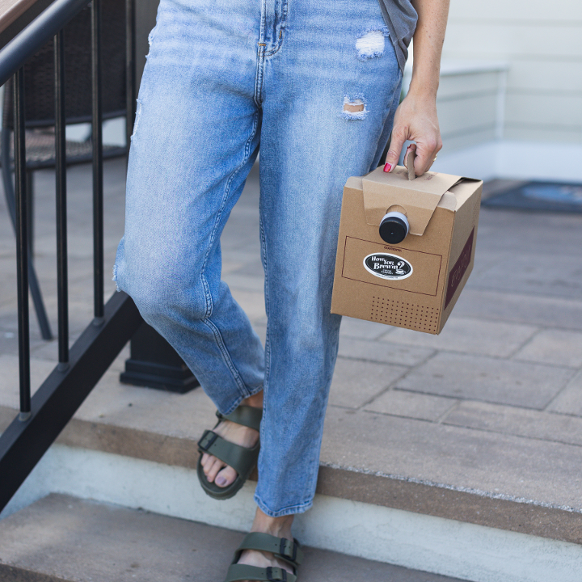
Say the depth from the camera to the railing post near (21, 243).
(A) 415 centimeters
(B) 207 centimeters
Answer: B
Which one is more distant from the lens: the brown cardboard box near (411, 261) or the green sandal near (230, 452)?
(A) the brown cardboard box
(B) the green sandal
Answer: B
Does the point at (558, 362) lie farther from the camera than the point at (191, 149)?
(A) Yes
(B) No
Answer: A
